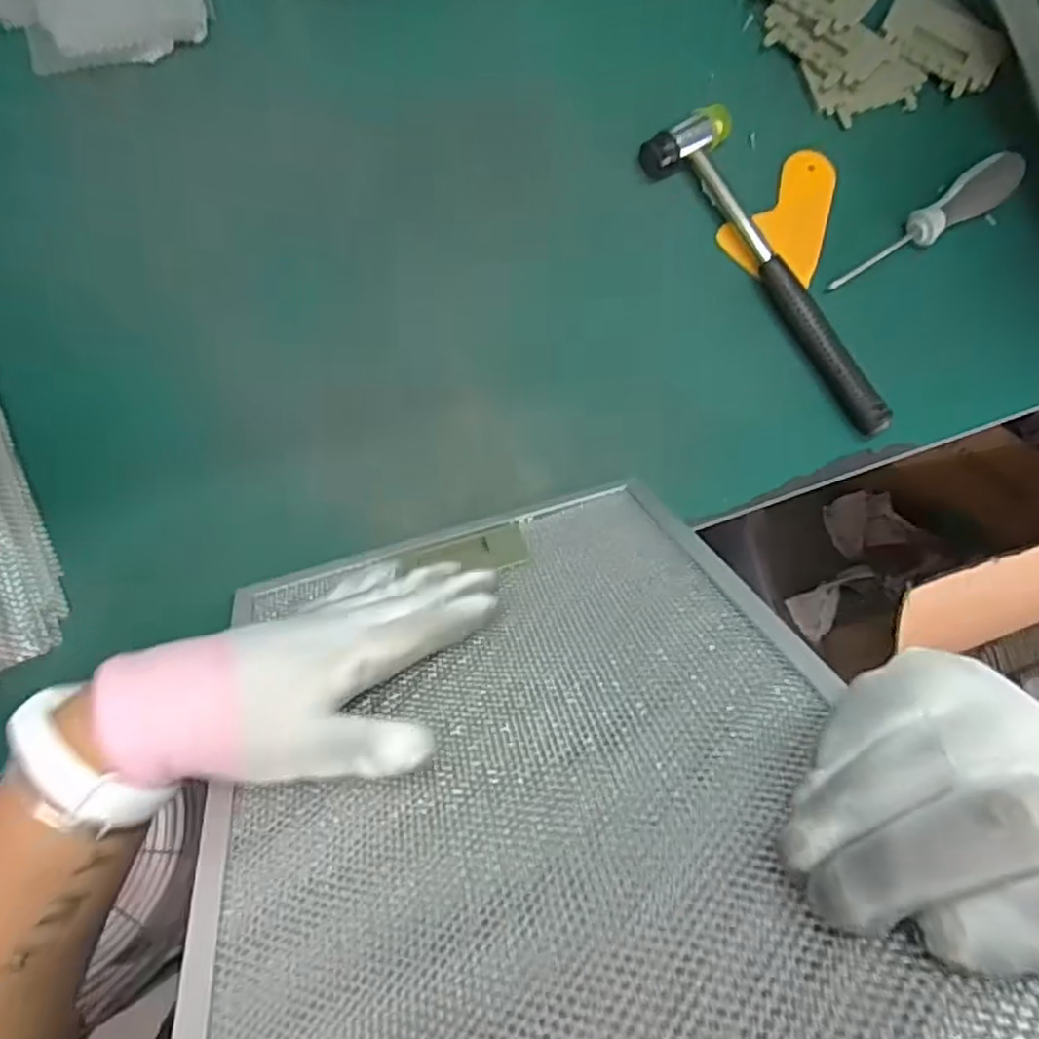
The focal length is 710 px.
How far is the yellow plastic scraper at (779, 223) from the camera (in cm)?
48.9
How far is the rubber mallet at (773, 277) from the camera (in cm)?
47.5
